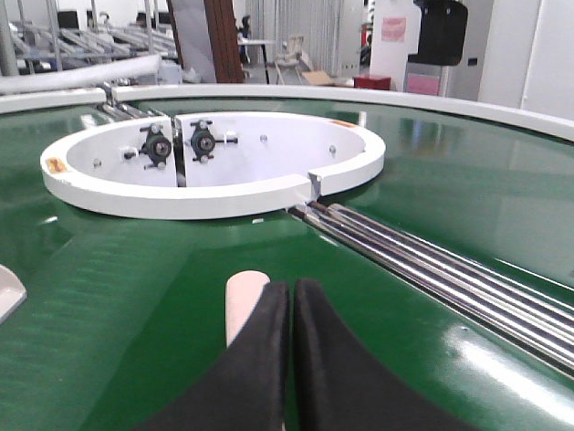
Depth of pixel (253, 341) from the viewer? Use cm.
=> 8.7 centimeters
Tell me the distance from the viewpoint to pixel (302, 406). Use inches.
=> 4.3 inches
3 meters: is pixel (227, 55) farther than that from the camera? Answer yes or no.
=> no
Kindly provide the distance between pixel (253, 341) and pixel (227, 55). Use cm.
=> 207.8 centimeters
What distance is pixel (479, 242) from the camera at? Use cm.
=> 58.7 centimeters
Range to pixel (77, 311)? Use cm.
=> 43.9 centimeters
